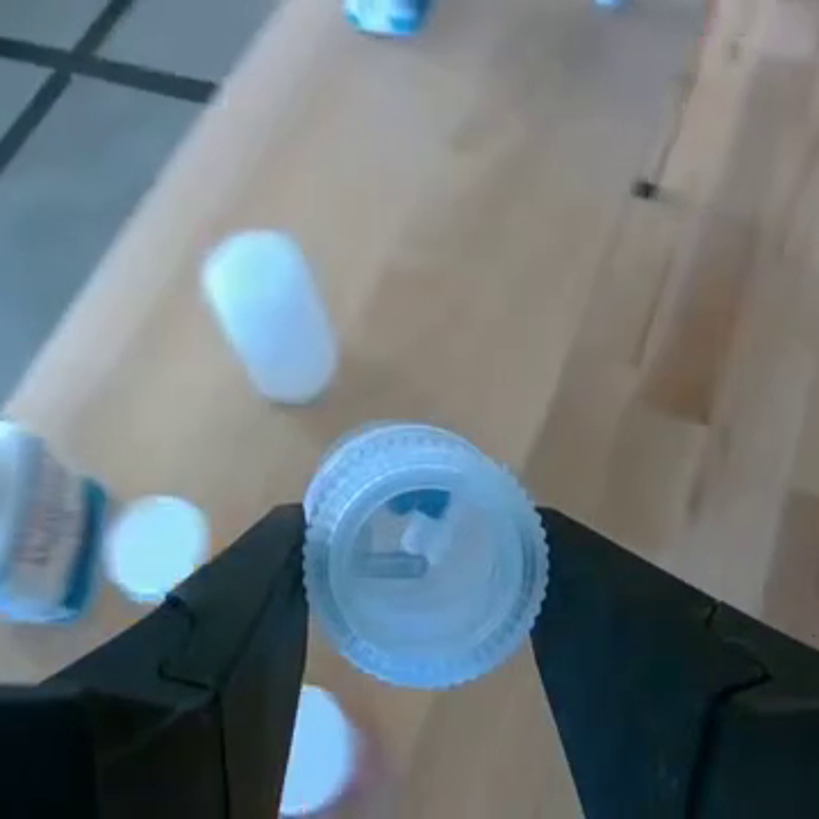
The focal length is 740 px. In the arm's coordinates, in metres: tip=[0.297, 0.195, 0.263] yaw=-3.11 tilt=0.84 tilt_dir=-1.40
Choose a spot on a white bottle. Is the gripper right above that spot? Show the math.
White bottle: pixel (262, 296)
Going straight down, the gripper lands at: (430, 544)
Gap right in the picture ~ -0.052 m
Gap up in the picture ~ 0.102 m
Picture right, in the arm's axes = (cos(yaw), sin(yaw)) = (cos(-3.11), sin(-3.11)) = (-1.000, -0.032)
Picture up, in the arm's axes = (-sin(yaw), cos(yaw)) = (0.032, -1.000)
Move = gap right * picture right + gap up * picture up = -0.052 * (-1.000, -0.032) + 0.102 * (0.032, -1.000) = (0.055, -0.100) m
Goal = tip + move = (0.297, 0.195) + (0.055, -0.100) = (0.352, 0.095) m
Distance to move = sqrt(0.055**2 + (-0.100)**2) = 0.114 m
Lined up (within 0.02 m)? 0.114 >= 0.02, so no
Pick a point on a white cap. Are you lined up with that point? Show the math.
White cap: pixel (158, 535)
Going straight down, the gripper lands at: (430, 544)
Gap right in the picture ~ -0.074 m
Gap up in the picture ~ 0.027 m
Picture right, in the arm's axes = (cos(yaw), sin(yaw)) = (cos(-3.11), sin(-3.11)) = (-1.000, -0.032)
Picture up, in the arm's axes = (-sin(yaw), cos(yaw)) = (0.032, -1.000)
Move = gap right * picture right + gap up * picture up = -0.074 * (-1.000, -0.032) + 0.027 * (0.032, -1.000) = (0.075, -0.025) m
Goal = tip + move = (0.297, 0.195) + (0.075, -0.025) = (0.372, 0.170) m
Distance to move = sqrt(0.075**2 + (-0.025)**2) = 0.079 m
Lined up (within 0.02 m)? 0.079 >= 0.02, so no
